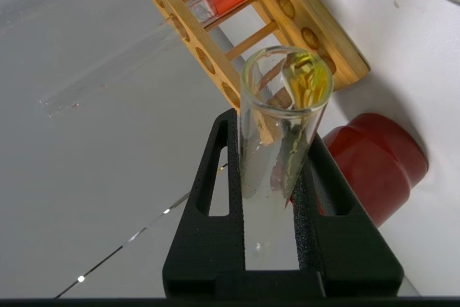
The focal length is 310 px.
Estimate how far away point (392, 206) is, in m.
0.220
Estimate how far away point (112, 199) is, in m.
0.405
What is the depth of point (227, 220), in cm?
8.1
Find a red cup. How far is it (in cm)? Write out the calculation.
Position in the image: (376, 153)
Opposite edges: (353, 119), (406, 200)
Size in the image = sqrt((406 - 353)**2 + (200 - 119)**2) = 97 px
Actual size ~ 7.0 cm
Depth = focal length * actual size / size in the image = 310 * 7.0 / 97 = 22.4 cm
